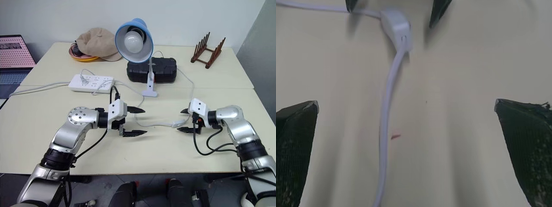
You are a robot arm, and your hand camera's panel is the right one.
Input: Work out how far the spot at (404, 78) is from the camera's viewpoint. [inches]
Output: about 8.1in
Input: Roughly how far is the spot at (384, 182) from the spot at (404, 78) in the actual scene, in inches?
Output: about 3.3in
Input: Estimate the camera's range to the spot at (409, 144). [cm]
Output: about 17.5cm
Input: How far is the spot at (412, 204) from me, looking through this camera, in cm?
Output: about 15.4cm
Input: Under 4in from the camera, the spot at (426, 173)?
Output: no
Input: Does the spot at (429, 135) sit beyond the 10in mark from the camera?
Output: no
